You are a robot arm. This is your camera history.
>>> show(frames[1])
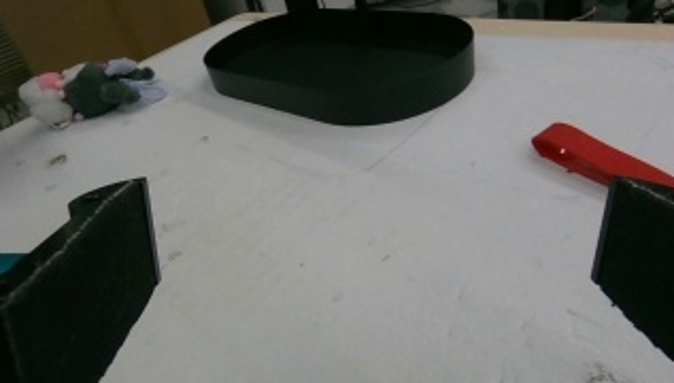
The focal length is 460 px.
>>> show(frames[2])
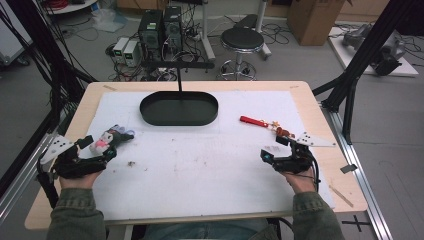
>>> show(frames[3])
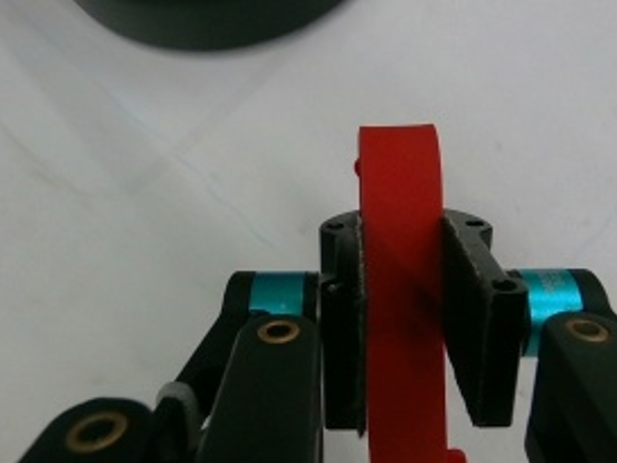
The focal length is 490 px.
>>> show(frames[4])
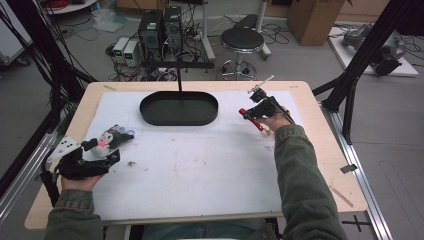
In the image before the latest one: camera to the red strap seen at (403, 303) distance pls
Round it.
4 in
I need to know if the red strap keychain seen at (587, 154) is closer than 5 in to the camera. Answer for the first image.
no
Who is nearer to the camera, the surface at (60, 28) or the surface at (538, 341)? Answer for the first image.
the surface at (538, 341)
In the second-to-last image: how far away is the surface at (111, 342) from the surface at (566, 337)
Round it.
6 in
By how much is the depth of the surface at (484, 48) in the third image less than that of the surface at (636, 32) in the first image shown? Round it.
7 in
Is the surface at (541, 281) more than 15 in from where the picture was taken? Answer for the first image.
no
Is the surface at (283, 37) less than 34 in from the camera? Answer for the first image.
yes
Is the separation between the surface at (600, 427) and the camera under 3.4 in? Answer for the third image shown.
yes
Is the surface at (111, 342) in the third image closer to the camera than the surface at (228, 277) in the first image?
yes
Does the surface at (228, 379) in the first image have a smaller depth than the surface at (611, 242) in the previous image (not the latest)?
no
